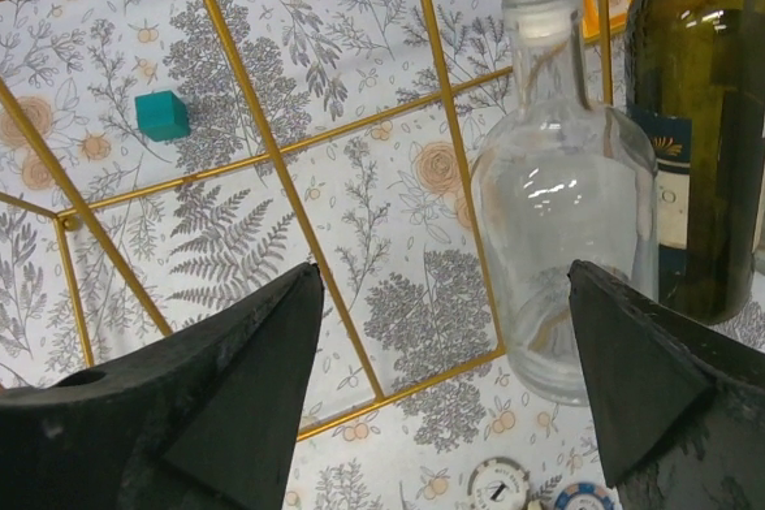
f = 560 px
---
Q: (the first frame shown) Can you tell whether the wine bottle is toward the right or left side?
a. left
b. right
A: b.
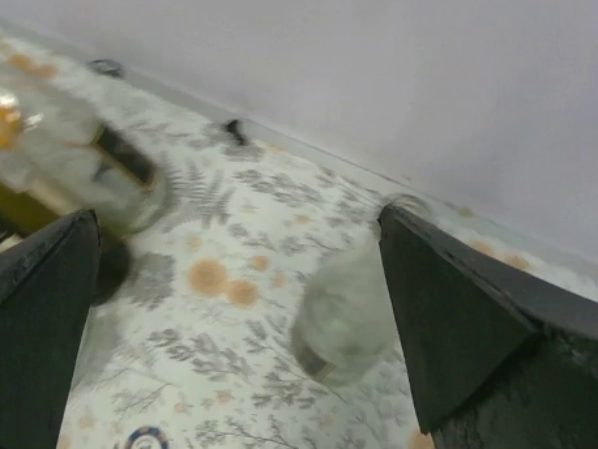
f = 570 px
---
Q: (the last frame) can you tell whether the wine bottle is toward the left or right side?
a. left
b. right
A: a.
